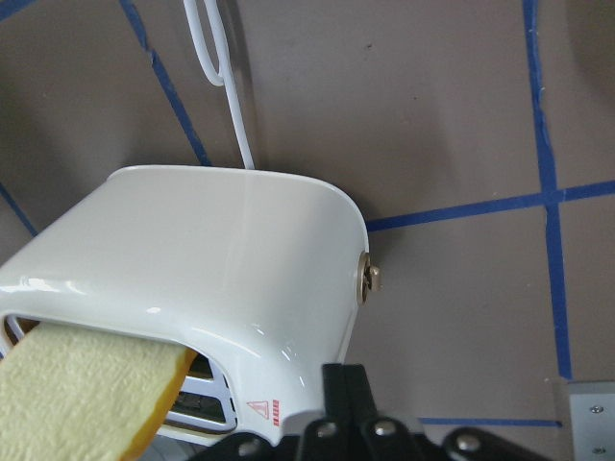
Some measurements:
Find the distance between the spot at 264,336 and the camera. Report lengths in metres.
That's 0.217 m.
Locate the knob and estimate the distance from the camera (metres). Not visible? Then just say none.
370,277, 0.306 m
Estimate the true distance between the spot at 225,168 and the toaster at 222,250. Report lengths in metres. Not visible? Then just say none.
Roughly 0.095 m.
